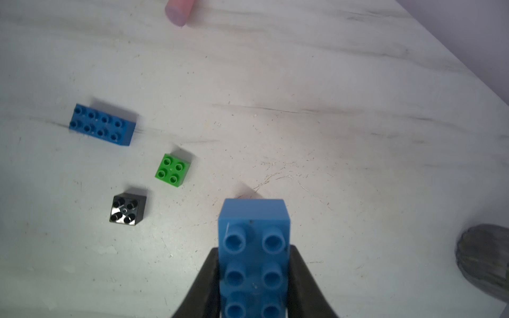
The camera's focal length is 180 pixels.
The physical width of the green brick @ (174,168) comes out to 3.4 cm.
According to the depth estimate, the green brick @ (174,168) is 23.4 cm from the camera.
